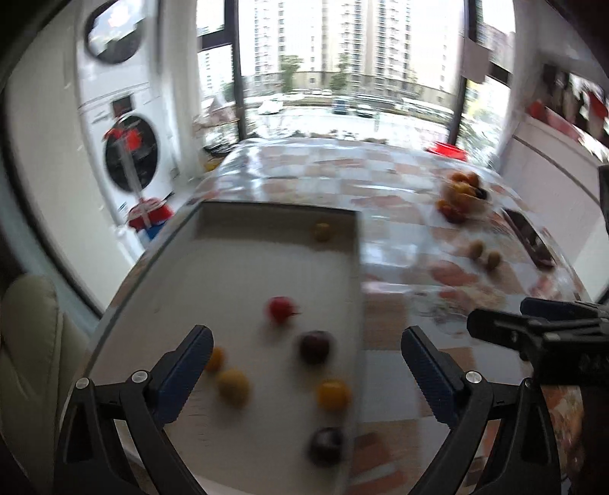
(1) How far back from the lens is pixel [332, 89]? Use cm.
Solution: 214.5
(2) How far back from the lens is pixel [225, 73]? Use cm.
Solution: 129.3
(3) Say how much deeper pixel [391, 173] sits than pixel [393, 338]. Use cm.
Solution: 24.6
(4) What's the depth of pixel [176, 369] in this frame? Use cm.
Solution: 7.2
(5) What's the z-distance of pixel [328, 198] from the camera? Use cm.
Solution: 34.8
(6) depth of pixel [267, 276]
Use cm.
Solution: 23.2
